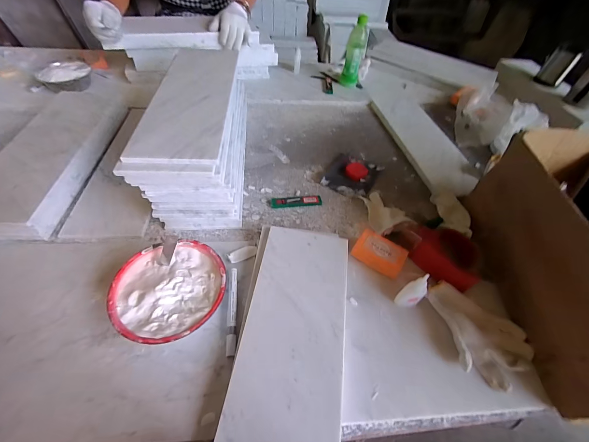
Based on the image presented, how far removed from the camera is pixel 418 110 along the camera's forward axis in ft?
3.00

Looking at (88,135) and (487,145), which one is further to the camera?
(487,145)

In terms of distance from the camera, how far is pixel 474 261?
514 mm

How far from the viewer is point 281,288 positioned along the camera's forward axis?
45.1cm

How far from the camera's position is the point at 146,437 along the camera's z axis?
1.126 ft

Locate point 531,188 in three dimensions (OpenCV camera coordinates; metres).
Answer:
(0.385, -0.053, 0.439)

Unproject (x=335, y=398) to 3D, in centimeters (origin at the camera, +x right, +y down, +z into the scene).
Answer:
(5.5, 23.8, 36.2)

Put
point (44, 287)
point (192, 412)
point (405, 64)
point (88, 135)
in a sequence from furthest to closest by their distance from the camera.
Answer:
point (405, 64), point (88, 135), point (44, 287), point (192, 412)

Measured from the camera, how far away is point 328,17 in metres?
1.89

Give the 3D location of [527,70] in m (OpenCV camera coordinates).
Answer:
(0.971, -0.629, 1.125)

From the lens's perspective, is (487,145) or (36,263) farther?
(487,145)

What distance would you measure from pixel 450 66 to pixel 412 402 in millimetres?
1212

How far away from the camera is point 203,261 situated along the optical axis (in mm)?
469

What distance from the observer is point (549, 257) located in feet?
1.32

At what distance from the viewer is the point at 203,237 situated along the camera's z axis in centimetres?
54.7

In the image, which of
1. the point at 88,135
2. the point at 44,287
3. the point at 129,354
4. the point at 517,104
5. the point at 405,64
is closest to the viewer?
the point at 129,354

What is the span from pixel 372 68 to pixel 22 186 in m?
1.17

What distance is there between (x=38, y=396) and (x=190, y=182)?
35.7 centimetres

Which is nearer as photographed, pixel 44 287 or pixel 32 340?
pixel 32 340

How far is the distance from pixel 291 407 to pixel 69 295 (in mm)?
398

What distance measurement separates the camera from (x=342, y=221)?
60.3cm

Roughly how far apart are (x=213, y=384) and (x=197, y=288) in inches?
5.51

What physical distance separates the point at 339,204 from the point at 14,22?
2.43 meters
